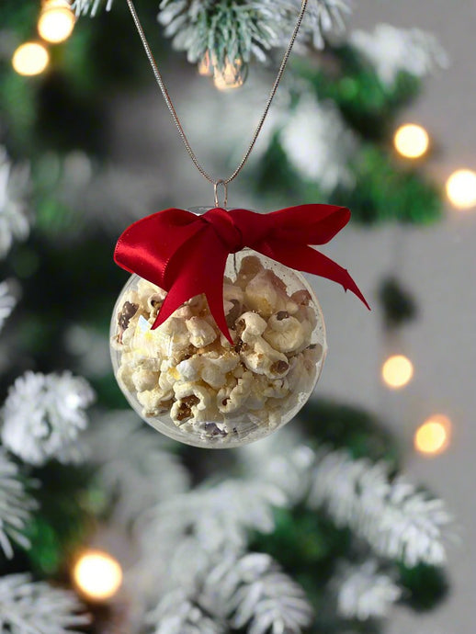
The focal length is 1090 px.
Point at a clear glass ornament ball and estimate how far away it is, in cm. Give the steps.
Position in the image: (219, 368)
Endpoints: (118, 381), (323, 328)
Size in the image = sqrt((323 - 118)^2 + (381 - 328)^2) = 212 px
Physical size: about 7.7 cm
Depth = focal length * physical size / size in the image = 1090 * 7.7 / 212 = 39.6 cm
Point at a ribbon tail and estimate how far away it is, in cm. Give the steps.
Position in the image: (198, 278)
Endpoints: (157, 327), (206, 233)
Size in the image = sqrt((206 - 157)^2 + (327 - 233)^2) = 106 px
Physical size: about 3.7 cm
Depth = focal length * physical size / size in the image = 1090 * 3.7 / 106 = 38.0 cm
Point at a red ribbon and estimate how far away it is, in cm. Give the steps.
Position in the image: (221, 236)
Endpoints: (116, 262), (347, 221)
Size in the image = sqrt((347 - 116)^2 + (262 - 221)^2) = 235 px
Physical size: about 8.5 cm
Depth = focal length * physical size / size in the image = 1090 * 8.5 / 235 = 39.4 cm
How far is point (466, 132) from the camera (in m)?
0.586
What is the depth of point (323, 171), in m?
0.583
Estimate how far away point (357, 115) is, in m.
0.588
